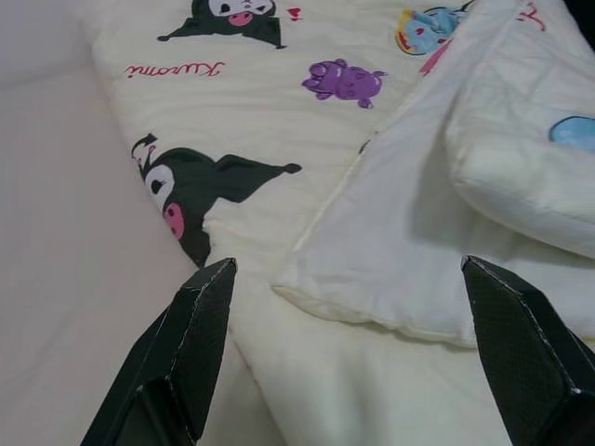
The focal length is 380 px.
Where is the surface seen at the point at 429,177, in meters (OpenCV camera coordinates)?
(0.094, -0.032, 0.283)

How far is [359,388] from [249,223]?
16.9 centimetres

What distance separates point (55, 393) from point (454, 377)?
300mm

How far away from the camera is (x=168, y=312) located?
0.264 ft

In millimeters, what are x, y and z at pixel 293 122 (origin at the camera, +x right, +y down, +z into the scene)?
(-10, -114, 442)

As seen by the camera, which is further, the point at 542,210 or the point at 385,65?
the point at 385,65

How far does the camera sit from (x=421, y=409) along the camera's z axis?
231 millimetres

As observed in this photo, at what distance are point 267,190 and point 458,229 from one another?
0.18 meters

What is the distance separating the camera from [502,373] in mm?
85

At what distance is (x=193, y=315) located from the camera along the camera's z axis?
7.9 centimetres

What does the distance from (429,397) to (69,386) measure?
275mm

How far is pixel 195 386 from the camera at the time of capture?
0.08m

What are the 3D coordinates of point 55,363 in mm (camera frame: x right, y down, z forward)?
(-206, 120, 315)

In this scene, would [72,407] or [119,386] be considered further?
[72,407]

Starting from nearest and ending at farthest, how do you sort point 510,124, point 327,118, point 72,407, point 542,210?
point 542,210 < point 510,124 < point 72,407 < point 327,118

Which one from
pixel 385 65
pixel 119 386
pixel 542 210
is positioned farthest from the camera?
pixel 385 65

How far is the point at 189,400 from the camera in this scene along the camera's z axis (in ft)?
0.24

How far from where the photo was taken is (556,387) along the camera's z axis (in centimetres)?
6.7

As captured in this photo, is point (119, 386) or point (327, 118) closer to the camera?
point (119, 386)

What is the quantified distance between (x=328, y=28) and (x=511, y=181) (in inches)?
18.87

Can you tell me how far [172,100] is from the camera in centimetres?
48.1

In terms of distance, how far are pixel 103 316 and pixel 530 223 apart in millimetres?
342

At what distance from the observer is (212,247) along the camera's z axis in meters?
0.33
